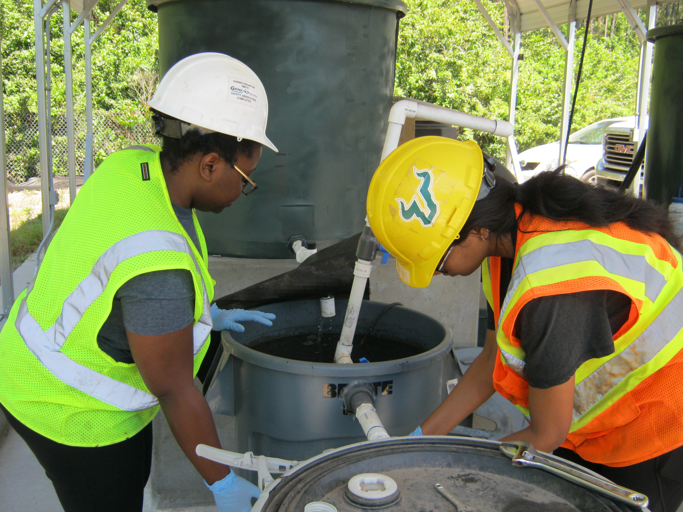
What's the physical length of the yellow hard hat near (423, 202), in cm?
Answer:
~28.0 cm.
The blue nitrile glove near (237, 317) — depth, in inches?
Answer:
~87.7 in.
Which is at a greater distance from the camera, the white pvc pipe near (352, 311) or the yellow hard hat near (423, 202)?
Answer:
The white pvc pipe.
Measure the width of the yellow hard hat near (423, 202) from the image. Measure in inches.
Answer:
~7.8 in.
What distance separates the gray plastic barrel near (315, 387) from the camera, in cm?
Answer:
~190.2 cm.
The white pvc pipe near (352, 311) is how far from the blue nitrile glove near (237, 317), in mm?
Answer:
~315 mm.
